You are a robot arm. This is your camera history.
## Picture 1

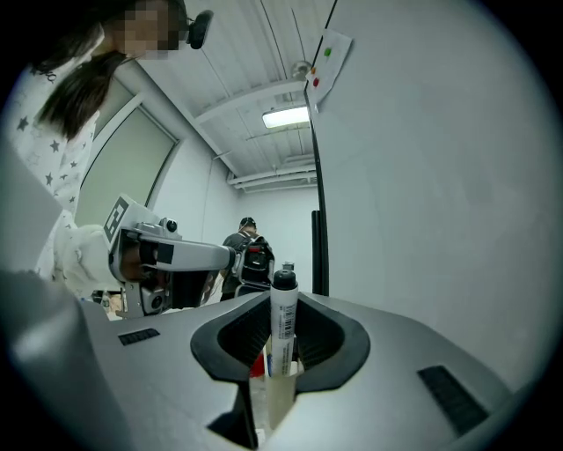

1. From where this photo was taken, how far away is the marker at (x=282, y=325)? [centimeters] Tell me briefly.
The depth of the marker at (x=282, y=325) is 8.4 centimetres.
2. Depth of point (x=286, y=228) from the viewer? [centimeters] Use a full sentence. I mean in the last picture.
Relative to the camera, point (x=286, y=228) sits at a depth of 214.6 centimetres.
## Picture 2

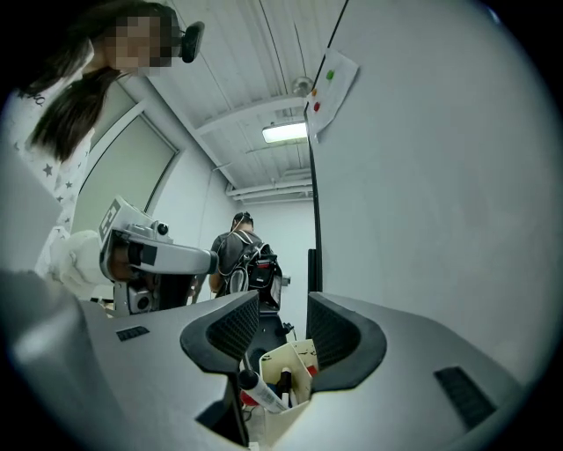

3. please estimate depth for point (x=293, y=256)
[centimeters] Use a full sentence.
In this image, the depth of point (x=293, y=256) is roughly 202.1 centimetres.
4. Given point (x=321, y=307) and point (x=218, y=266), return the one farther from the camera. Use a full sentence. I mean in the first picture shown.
In terms of distance to the camera, between point (x=321, y=307) and point (x=218, y=266) the larger belongs to point (x=218, y=266).
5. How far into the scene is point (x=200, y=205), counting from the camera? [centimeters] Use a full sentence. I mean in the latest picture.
The estimated depth of point (x=200, y=205) from the camera is 173.7 centimetres.
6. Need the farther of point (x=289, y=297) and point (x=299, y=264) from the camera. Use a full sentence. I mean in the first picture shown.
Checking point (x=289, y=297) against point (x=299, y=264), the farther from the camera turns out to be point (x=299, y=264).
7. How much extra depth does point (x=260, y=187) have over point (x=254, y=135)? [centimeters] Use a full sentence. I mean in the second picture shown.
The camera's distance to point (x=260, y=187) is greater than its distance to point (x=254, y=135) by 46.0 centimetres.
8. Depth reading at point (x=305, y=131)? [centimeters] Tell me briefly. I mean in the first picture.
In camera coordinates, point (x=305, y=131) has a depth of 155.4 centimetres.
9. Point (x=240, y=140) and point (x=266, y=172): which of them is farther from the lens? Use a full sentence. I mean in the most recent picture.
Seen from the camera, of point (x=240, y=140) and point (x=266, y=172) the further one is point (x=266, y=172).
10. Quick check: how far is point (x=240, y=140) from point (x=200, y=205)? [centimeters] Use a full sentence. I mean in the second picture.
Taking depth into account, point (x=240, y=140) and point (x=200, y=205) are 108.9 centimetres apart.
